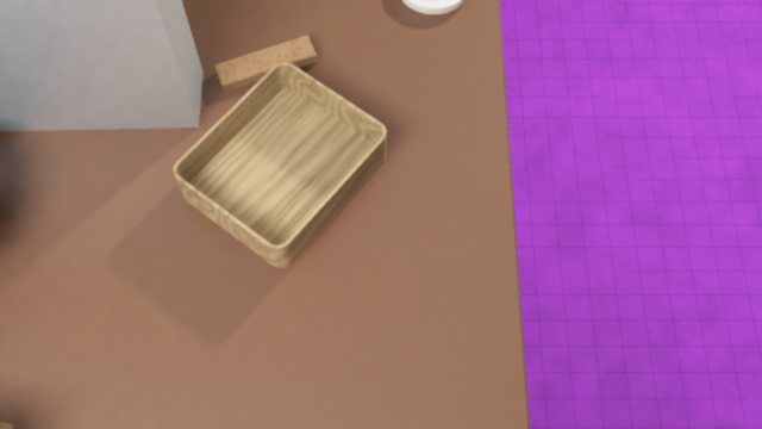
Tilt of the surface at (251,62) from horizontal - 0 degrees
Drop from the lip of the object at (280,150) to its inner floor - 2.5 cm
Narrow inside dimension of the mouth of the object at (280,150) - 8.3 cm
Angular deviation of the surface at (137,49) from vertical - 0 degrees
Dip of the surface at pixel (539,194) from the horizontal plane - 0 degrees
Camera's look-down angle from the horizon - 63 degrees
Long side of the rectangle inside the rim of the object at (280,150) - 10.0 cm
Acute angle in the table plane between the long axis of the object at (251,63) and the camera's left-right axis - 22 degrees
